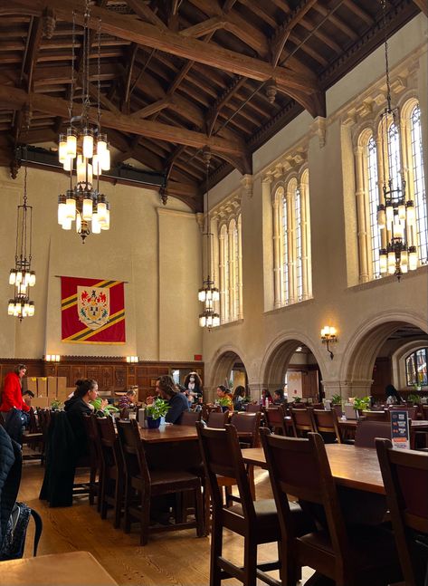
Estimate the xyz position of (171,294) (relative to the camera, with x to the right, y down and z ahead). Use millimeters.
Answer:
(-1346, 57, 18188)

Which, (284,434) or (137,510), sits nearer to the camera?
(137,510)

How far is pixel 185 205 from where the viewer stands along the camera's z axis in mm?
18969

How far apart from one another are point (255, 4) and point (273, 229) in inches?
223

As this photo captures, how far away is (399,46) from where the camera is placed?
10727 mm

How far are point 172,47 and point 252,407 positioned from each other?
7024 millimetres

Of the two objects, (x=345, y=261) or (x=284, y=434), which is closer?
(x=284, y=434)

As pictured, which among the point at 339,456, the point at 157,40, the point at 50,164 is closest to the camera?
the point at 339,456

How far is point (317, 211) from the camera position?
13062mm

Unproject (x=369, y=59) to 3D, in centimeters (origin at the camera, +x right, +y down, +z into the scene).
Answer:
(314, -471, 1159)

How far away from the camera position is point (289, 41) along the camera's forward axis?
12312mm

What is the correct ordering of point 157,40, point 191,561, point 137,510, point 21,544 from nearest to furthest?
point 21,544 → point 191,561 → point 137,510 → point 157,40

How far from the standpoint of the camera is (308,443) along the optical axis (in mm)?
2281

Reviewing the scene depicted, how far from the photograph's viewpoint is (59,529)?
185 inches

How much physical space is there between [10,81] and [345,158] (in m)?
7.93

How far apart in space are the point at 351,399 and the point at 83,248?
11.1 metres

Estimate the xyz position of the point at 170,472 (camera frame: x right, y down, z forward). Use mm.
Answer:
(-349, 1440, 4617)

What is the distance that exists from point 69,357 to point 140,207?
518 cm

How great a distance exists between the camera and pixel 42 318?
16.4 metres

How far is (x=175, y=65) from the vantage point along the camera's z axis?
13.9m

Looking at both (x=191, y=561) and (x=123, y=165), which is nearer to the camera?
(x=191, y=561)

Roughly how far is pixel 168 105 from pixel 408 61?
20.5 feet

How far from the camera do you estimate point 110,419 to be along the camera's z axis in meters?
4.87
